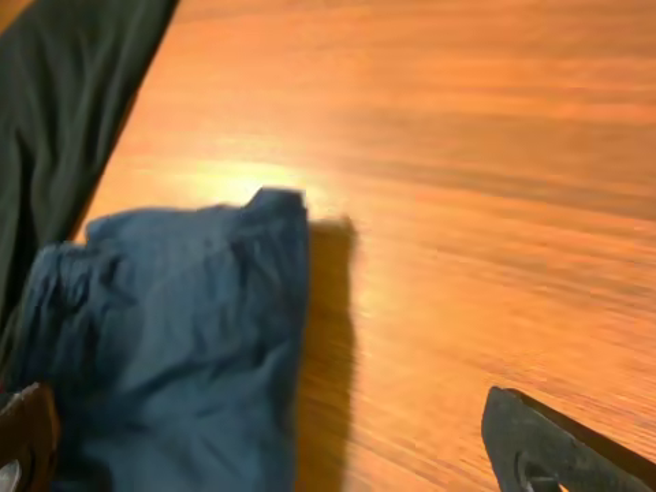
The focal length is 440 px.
Which way is the dark garment at x=161, y=342 from the gripper, left or right? left
How far does the hand have to reach forward to get level with the dark garment at x=161, y=342? Measure in centimetres. 14.7
